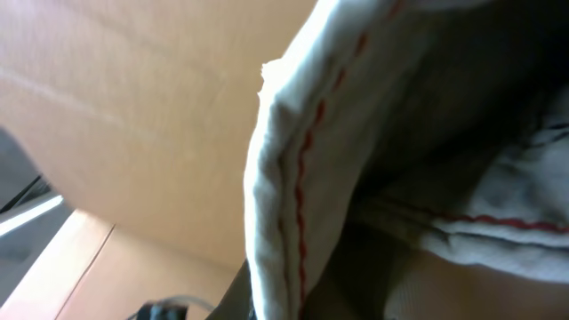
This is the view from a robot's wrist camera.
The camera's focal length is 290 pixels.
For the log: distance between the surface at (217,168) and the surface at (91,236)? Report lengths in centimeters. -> 82.6
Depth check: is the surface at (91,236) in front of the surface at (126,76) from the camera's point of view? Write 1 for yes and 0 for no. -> 0
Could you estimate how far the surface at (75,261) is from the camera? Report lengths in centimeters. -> 95.3
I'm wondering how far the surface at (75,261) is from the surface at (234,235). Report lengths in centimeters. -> 68.0
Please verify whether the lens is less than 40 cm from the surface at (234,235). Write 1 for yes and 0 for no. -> 0
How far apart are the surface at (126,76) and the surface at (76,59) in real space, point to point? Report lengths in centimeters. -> 6.4
